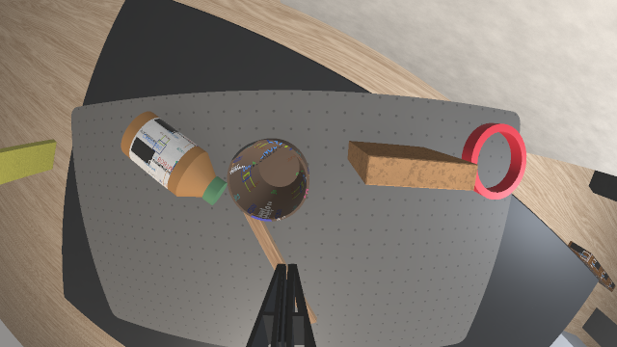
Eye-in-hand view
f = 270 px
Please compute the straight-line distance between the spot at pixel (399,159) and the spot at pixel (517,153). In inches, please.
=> approx. 9.1 inches
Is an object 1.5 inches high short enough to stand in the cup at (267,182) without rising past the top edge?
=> yep
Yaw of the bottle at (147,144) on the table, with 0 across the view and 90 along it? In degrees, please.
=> approx. 34°
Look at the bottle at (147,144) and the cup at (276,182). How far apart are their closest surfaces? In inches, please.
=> approx. 0.9 inches
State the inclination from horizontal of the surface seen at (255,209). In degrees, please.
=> approx. 88°
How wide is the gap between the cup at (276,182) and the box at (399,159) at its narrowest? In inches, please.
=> approx. 1.6 inches
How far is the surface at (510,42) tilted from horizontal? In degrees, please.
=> approx. 90°
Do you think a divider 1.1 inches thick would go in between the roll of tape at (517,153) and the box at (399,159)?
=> yep
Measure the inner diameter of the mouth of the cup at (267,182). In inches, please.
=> approx. 2.7 inches
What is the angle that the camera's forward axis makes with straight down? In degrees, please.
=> approx. 12°
